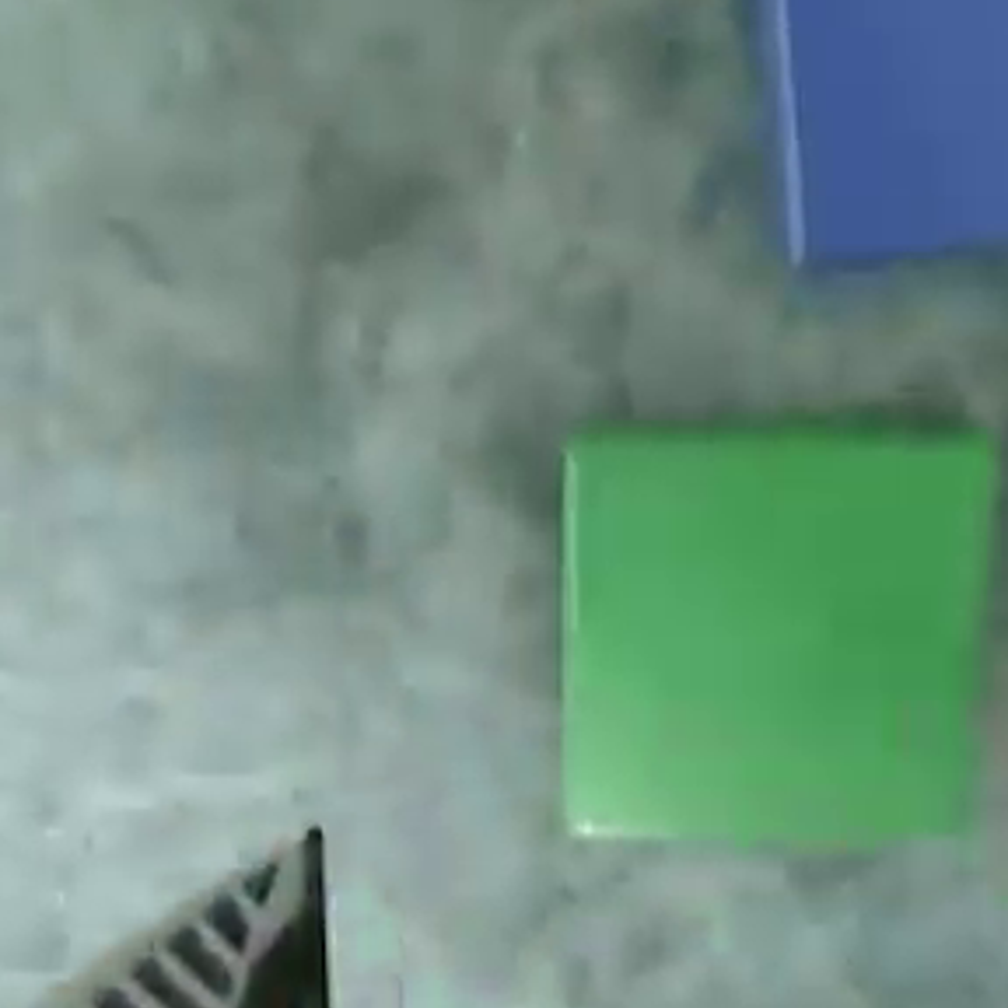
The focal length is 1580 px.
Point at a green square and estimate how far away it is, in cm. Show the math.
Pixel: (775, 607)
Edges: (565, 637), (978, 637)
Apparent size = 978 - 565 = 413 px
Actual size ≈ 3.1 cm
Depth = focal length × actual size / apparent size = 1580 × 3.1 / 413 = 11.9 cm
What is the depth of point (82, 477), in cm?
12.2
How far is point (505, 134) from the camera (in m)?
0.11
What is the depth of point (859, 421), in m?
0.12
